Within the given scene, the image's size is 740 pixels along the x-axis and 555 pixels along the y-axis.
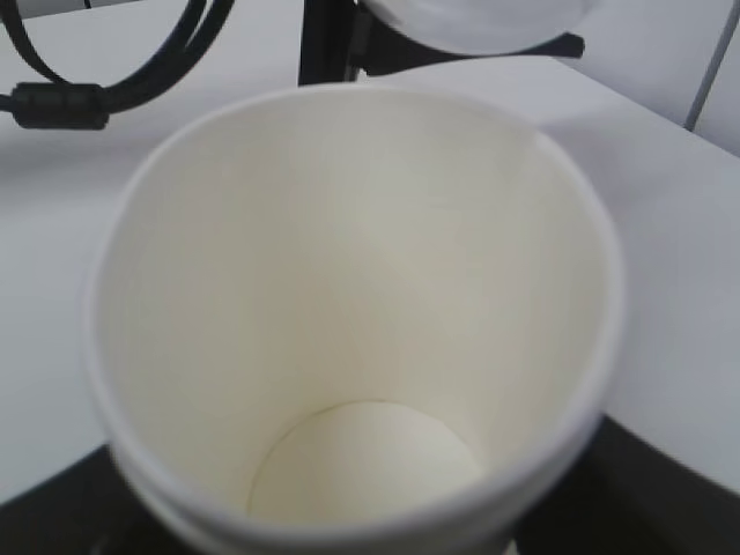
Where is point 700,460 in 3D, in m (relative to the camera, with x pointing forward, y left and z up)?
(0.194, -0.111, -0.069)

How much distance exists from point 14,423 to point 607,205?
290 millimetres

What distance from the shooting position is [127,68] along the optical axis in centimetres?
47.3

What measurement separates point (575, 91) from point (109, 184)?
1.048ft

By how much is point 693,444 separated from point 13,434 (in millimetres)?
243

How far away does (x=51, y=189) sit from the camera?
33.6cm

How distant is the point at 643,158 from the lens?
34.0 cm

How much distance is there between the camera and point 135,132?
1.273 ft

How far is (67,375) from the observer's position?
23.0 centimetres

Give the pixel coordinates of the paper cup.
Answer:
(348, 290)

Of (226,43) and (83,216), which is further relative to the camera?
(226,43)

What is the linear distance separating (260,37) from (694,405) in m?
0.457

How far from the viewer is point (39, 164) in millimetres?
359

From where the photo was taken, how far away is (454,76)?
438mm

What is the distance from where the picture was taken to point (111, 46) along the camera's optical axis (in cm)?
51.0

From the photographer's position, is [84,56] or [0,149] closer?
[0,149]

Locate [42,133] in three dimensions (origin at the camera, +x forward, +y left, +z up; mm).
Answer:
(391, 225, 84)

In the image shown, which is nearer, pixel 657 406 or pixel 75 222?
pixel 657 406
